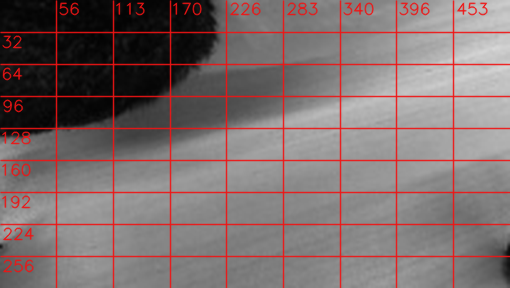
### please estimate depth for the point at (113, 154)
0.104 m

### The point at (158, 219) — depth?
0.099 m

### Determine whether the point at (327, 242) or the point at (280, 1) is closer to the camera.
The point at (280, 1)

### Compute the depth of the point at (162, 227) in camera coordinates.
0.098 m

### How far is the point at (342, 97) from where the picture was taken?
0.115 m

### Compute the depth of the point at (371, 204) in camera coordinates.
0.104 m

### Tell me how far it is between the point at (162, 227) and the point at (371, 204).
0.039 m

